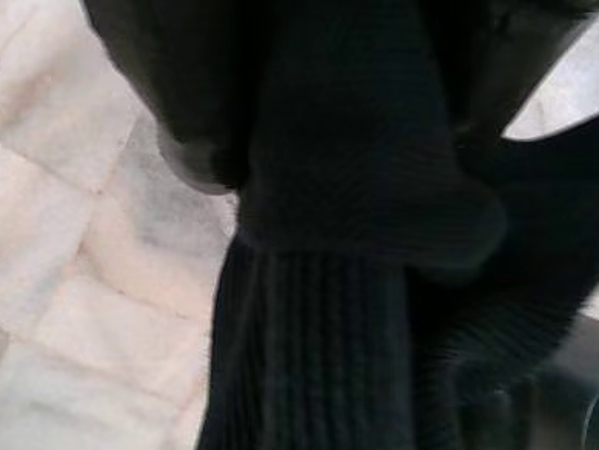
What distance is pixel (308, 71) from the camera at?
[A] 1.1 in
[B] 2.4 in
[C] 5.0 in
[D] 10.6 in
B

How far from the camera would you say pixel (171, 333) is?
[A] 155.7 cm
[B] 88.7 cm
B

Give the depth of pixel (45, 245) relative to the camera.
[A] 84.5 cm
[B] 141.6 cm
A

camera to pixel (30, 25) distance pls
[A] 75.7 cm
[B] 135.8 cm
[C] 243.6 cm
A

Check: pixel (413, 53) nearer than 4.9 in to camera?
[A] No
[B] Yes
B

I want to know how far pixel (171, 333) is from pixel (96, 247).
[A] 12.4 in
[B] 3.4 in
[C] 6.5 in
C

